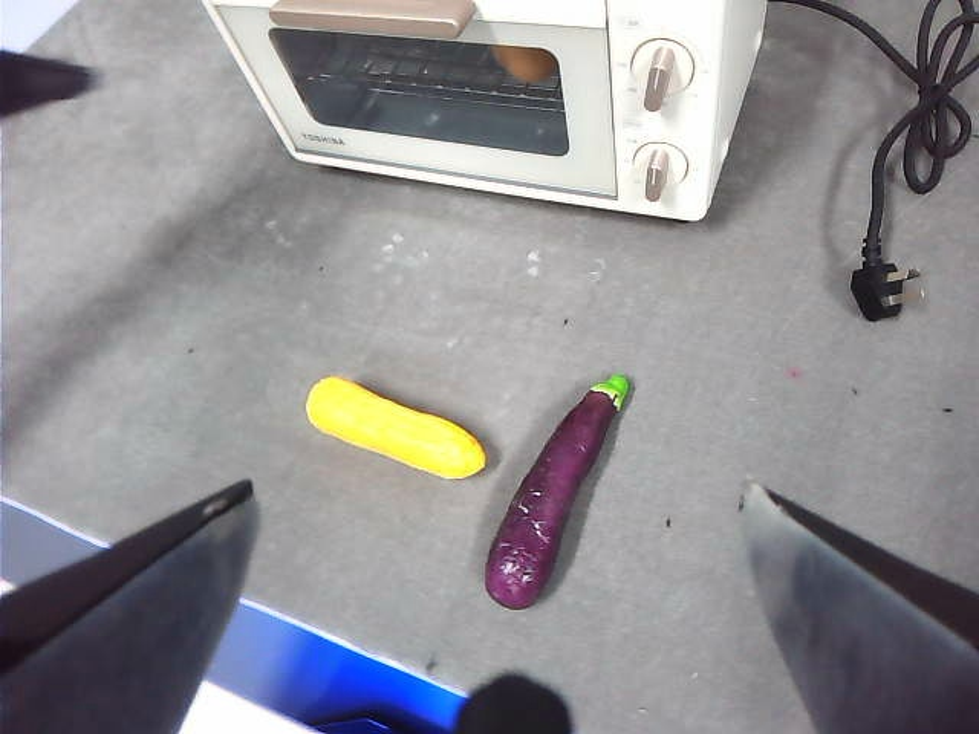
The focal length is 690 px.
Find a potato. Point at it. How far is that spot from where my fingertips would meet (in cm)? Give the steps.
Where the fingertips would meet: pixel (501, 497), depth ≈ 13.4 cm
Potato: pixel (523, 63), depth ≈ 43.4 cm
Ahead = object depth - fingertip depth = 43.4 - 13.4 = 30.0 cm
Right of the fingertips ≈ 1.4 cm
Down from the fingertips ≈ -21.5 cm
Distance = √(ahead² + right² + down²) = √(30.0² + 1.4² + (-21.5)²) = 36.9 cm
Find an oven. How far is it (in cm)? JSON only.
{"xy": [704, 63], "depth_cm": 38.7}
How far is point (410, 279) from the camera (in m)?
0.549
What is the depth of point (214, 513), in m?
0.111
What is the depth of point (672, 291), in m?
0.502
